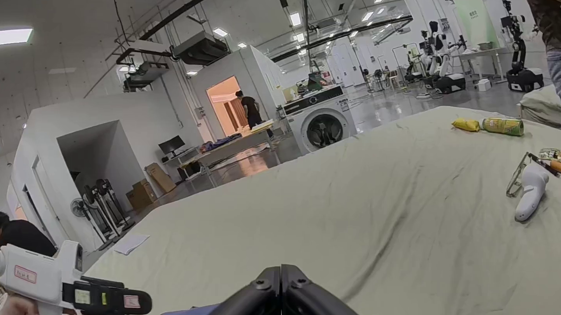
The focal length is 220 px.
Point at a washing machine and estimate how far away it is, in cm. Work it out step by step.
Location: (321, 120)
Opposite edges: (291, 130), (349, 106)
Size in the image = sqrt((349 - 291)^2 + (130 - 106)^2) = 63 px
True size ≈ 59.8 cm
Distance = focal length * true size / size in the image = 220 * 59.8 / 63 = 208.8 cm
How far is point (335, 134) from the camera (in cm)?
214.8
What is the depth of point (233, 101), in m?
7.228
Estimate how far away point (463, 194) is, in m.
0.375
